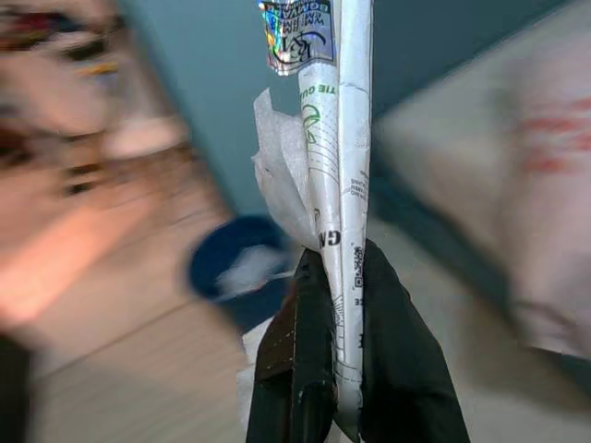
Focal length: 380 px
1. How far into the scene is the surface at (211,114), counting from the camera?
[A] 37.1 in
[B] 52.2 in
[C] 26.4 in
[A] 37.1 in
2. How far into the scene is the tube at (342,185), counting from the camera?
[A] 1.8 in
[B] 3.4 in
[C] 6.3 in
[B] 3.4 in
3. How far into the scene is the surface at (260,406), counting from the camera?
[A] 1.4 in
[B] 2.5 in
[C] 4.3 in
[B] 2.5 in
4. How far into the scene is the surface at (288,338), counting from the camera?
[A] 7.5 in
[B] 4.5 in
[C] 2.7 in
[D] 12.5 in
[C] 2.7 in
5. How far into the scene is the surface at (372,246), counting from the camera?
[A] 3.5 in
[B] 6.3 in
[A] 3.5 in
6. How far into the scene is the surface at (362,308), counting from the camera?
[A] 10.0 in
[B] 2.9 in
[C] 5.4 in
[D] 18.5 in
[B] 2.9 in
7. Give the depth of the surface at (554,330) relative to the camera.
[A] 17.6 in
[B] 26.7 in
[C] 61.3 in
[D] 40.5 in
[A] 17.6 in
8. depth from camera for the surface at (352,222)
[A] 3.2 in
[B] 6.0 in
[A] 3.2 in
